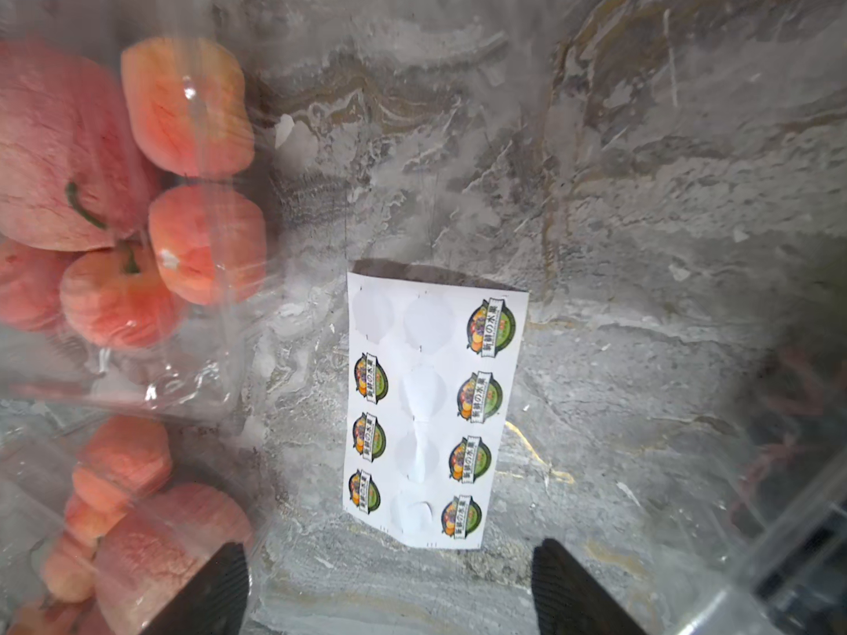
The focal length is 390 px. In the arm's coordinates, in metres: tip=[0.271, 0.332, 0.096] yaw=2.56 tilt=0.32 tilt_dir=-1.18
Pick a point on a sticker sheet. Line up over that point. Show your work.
Sticker sheet: at (431, 410)
Where the gripper would land: (445, 409)
Offset right in the image ≈ -0.006 m
Offset up in the image ≈ -0.002 m
Image right, in the arm's axes = (cos(yaw), sin(yaw)) = (cos(2.56), sin(2.56)) = (-0.836, 0.549)
Image up, in the arm's axes = (-sin(yaw), cos(yaw)) = (-0.549, -0.836)
Move = offset right * image right + offset up * image up = -0.006 * (-0.836, 0.549) + (-0.002) * (-0.549, -0.836) = (0.006, -0.002) m
Target = tip + move = (0.271, 0.332) + (0.006, -0.002) = (0.277, 0.330) m
Distance to move = sqrt(0.006^2 + (-0.002)^2) = 0.006 m
Lined up to begin with (within 0.02 m)? 0.006 < 0.02, so yes
